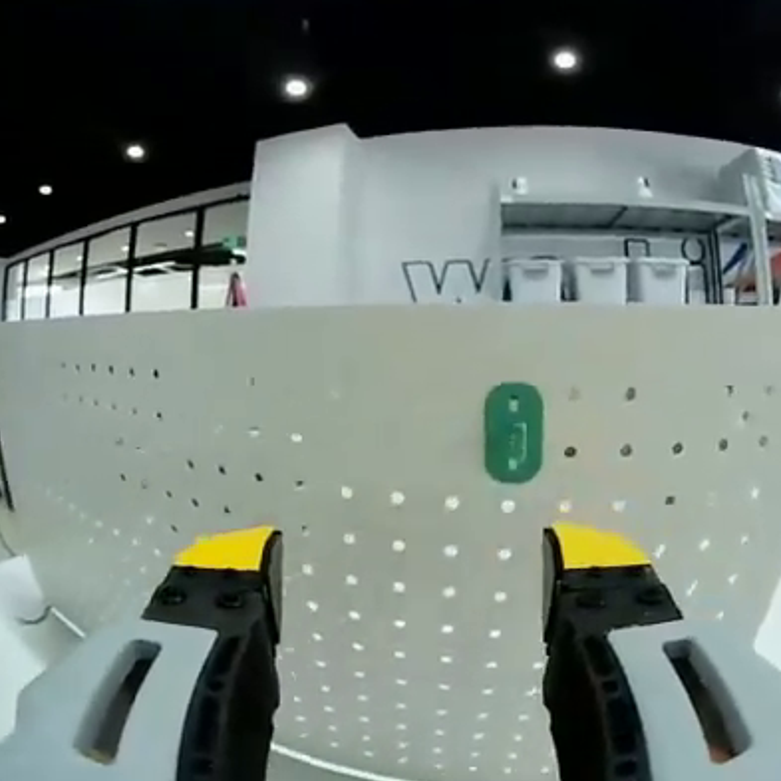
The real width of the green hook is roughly 0.028 m.
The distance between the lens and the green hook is 0.174 m.
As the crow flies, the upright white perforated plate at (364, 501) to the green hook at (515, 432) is 0.079 m.
